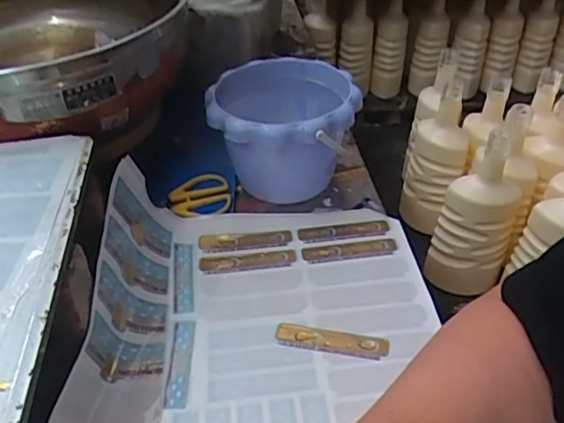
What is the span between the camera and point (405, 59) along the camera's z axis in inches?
55.52

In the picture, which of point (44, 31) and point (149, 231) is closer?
point (149, 231)

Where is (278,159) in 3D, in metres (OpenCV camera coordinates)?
(-0.003, -0.049, 0.535)

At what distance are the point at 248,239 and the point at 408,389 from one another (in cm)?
30.9

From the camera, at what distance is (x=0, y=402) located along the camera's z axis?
0.949ft

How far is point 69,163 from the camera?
435 mm

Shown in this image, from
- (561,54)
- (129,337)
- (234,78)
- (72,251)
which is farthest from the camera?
(561,54)

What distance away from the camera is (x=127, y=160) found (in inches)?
19.31

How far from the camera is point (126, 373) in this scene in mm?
443

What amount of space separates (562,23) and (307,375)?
1335 mm

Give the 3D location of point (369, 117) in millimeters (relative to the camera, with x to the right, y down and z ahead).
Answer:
(225, -242, 1433)

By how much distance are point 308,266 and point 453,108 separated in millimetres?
476

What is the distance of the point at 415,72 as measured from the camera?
143.7 centimetres

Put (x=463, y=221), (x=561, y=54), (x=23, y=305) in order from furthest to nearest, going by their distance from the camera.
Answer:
(x=561, y=54) → (x=463, y=221) → (x=23, y=305)

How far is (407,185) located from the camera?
951 millimetres

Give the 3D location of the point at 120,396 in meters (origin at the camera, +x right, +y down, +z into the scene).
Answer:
(-0.123, 0.141, 0.427)

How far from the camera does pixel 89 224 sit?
42.0 centimetres

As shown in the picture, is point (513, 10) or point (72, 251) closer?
point (72, 251)

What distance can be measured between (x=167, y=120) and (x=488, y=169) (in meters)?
0.421

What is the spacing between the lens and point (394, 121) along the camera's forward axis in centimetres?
135.5

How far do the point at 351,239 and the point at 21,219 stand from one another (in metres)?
0.303

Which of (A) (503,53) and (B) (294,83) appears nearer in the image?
(B) (294,83)

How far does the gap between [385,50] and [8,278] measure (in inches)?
44.85
